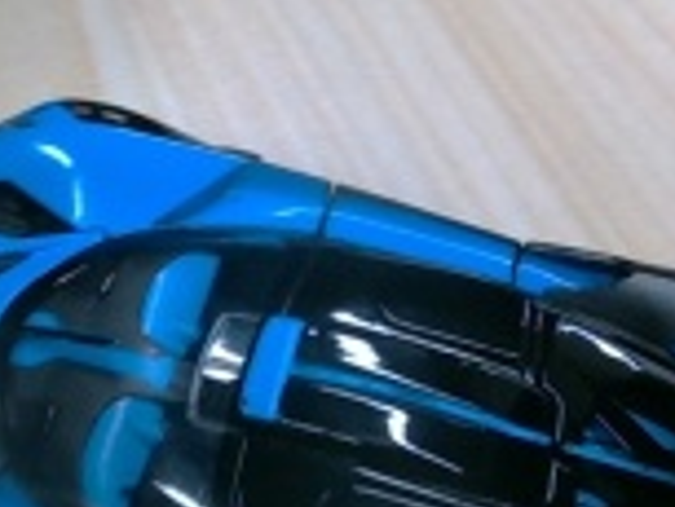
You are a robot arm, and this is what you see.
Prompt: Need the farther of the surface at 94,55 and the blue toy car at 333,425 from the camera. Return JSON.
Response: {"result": "surface at 94,55"}

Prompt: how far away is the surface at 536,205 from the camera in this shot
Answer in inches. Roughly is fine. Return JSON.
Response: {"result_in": 6}

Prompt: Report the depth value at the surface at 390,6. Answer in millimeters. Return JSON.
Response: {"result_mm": 173}

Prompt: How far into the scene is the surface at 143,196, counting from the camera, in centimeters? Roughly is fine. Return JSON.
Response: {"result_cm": 12}

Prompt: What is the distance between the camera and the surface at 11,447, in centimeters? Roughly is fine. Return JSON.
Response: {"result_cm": 10}

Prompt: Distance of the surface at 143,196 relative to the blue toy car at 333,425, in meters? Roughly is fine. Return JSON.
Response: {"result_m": 0.04}

